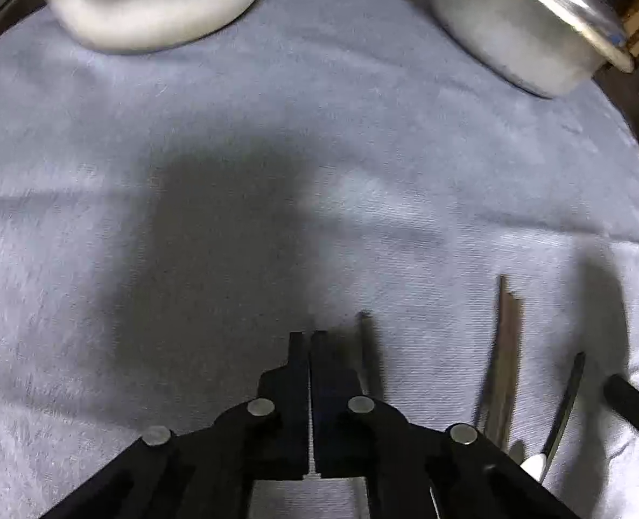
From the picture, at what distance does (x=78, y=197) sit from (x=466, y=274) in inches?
8.68

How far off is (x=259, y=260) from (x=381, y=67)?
0.170 m

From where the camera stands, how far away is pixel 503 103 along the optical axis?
23.2 cm

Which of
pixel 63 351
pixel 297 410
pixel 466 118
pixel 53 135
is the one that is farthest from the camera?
pixel 466 118

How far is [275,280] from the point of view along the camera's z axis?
0.153 metres

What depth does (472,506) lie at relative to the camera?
0.044m

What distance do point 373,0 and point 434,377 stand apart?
0.325 meters

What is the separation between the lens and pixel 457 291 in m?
0.169

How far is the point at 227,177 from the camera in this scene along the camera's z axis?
0.163 m

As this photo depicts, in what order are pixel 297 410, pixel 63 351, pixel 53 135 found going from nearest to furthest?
pixel 297 410
pixel 63 351
pixel 53 135

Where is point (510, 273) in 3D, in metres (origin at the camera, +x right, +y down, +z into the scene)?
(0.118, 0.009, 0.180)

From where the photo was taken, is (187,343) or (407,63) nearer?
(187,343)

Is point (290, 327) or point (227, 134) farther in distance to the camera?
point (227, 134)

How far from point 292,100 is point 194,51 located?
0.085 m

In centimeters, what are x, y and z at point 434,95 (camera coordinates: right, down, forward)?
(8.7, -12.1, 21.4)

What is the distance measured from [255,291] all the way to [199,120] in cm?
10.5

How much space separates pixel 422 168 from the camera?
18.9 centimetres

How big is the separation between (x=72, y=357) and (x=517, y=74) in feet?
1.202

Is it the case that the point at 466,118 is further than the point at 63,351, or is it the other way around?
the point at 466,118

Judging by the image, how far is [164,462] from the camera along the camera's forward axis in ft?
0.179

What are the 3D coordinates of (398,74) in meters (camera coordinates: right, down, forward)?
(0.060, -0.136, 0.213)

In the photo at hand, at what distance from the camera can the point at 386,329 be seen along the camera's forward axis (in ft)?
0.512

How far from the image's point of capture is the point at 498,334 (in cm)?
16.7
